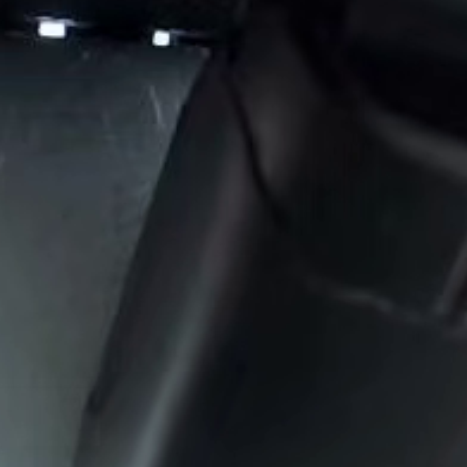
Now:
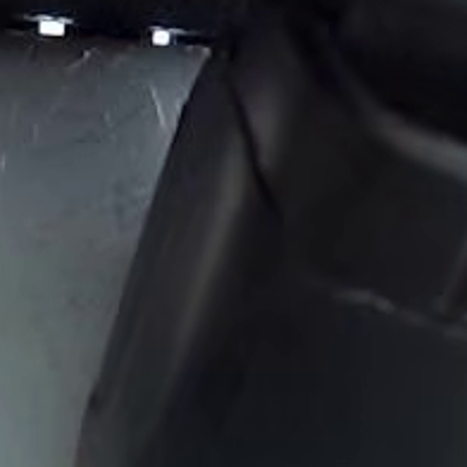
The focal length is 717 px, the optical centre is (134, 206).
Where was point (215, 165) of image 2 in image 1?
on the gripper
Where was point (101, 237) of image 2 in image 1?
moved
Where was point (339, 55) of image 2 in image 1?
on the gripper
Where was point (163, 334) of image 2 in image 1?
on the gripper
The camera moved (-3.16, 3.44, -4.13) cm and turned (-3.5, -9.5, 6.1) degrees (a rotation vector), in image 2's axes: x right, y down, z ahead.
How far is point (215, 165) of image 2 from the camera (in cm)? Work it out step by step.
In image 1: it moves with the camera, so can't triangulate
Depth ≈ 5.4 cm
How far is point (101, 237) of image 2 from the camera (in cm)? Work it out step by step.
In image 1: it moved, so can't triangulate
Depth ≈ 8.1 cm
